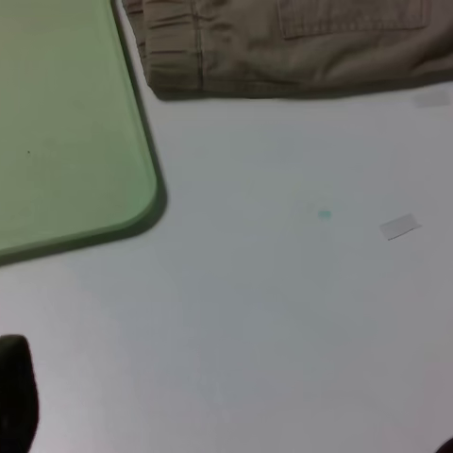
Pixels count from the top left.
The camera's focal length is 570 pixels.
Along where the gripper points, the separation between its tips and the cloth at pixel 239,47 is 35.5 centimeters.
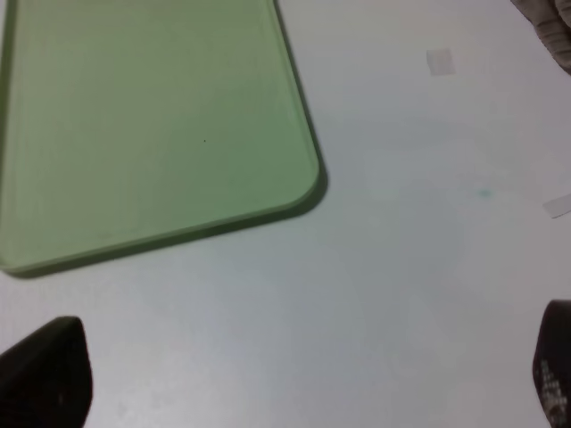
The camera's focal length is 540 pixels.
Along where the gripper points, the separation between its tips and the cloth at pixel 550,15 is 36.7 centimeters.
